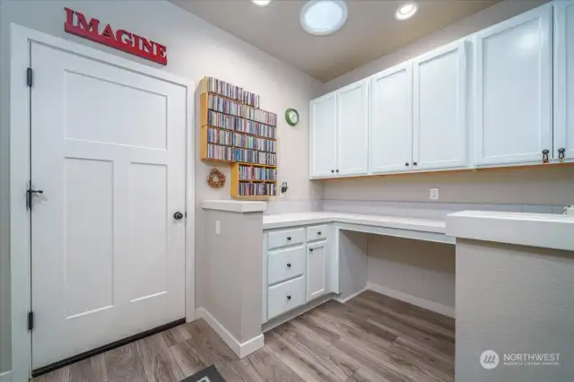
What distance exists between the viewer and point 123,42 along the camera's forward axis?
1.67m

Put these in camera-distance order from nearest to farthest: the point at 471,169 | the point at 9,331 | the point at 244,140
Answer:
the point at 9,331 < the point at 471,169 < the point at 244,140

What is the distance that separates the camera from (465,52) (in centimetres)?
172

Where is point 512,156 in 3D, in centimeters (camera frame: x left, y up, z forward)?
(-158, 24, 156)

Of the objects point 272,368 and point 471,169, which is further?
point 471,169

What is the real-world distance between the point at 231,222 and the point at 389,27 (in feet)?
7.67

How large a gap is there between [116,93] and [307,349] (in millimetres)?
2345

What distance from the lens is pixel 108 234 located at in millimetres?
1620

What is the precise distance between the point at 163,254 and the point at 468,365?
1.97 metres

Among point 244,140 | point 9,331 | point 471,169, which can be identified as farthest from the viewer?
point 244,140

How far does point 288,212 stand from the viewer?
2758 mm

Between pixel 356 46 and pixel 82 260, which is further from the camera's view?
pixel 356 46

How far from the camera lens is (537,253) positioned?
22.2 inches

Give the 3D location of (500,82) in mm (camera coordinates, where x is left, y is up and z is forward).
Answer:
(-1538, 777, 1594)

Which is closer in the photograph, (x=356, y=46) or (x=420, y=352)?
(x=420, y=352)

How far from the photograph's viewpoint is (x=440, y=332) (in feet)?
5.93

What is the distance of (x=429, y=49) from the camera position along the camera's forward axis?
7.38 feet

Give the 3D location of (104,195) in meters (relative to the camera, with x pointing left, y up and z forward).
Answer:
(1.33, -0.03, 1.61)

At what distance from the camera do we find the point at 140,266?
1743 millimetres

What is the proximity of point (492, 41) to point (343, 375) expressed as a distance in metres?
2.53

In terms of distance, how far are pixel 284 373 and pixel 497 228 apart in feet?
4.66

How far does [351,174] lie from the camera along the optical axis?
8.25ft

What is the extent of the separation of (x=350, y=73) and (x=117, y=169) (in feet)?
9.23
